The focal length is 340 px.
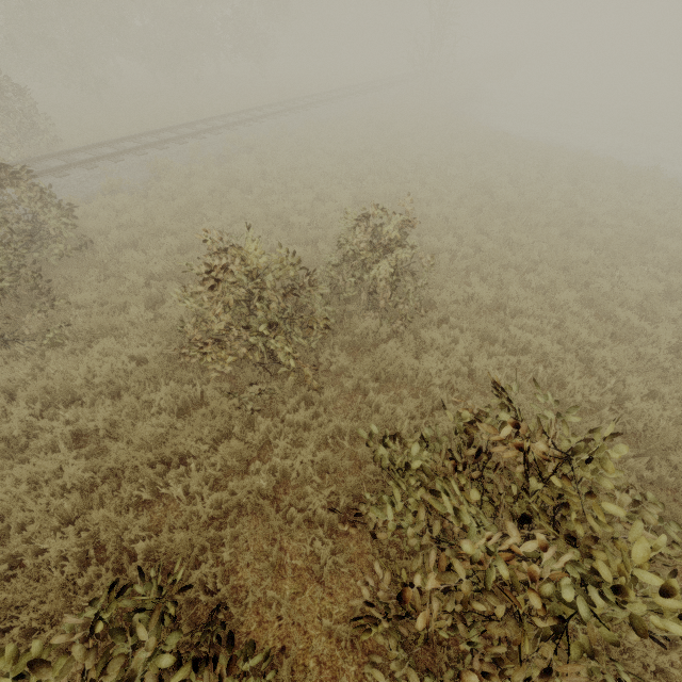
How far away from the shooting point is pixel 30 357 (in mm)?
6109

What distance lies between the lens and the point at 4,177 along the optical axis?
696cm

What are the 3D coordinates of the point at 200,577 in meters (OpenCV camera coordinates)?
(-1.68, 2.83, 4.09)

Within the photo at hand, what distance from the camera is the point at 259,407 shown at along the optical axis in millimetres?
5438

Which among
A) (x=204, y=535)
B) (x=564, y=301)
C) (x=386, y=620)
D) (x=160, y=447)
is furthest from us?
(x=564, y=301)

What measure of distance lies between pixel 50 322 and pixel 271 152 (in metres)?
10.8

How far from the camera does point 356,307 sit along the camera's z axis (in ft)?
24.8

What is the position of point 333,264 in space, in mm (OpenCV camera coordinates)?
(-173, -1651, 7391)

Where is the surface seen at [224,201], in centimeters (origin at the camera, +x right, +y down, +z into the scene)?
(-373, -445, 1091)

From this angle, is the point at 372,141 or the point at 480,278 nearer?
the point at 480,278

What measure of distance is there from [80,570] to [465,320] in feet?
24.7

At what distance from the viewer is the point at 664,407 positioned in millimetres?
5980

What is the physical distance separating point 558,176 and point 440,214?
5976mm

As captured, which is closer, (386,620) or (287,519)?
(386,620)

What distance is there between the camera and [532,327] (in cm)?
752

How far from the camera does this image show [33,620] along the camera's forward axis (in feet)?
11.8

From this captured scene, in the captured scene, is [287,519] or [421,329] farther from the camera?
[421,329]

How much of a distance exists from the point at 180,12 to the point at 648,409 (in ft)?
101

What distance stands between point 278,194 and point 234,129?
6.92m

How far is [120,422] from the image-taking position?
17.5 feet

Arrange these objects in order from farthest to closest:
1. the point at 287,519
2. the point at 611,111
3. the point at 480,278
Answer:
the point at 611,111 → the point at 480,278 → the point at 287,519
